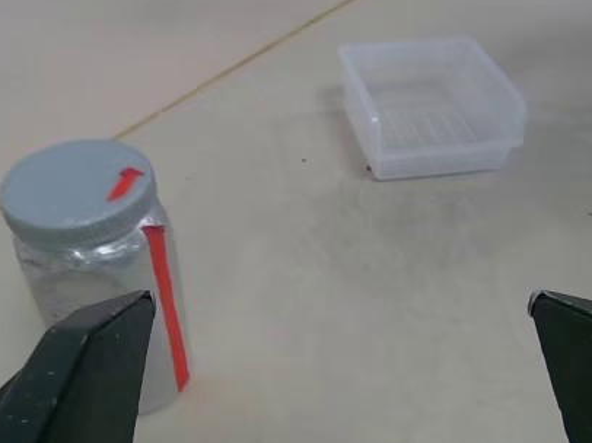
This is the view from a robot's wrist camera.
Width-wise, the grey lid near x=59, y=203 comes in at 47 millimeters.
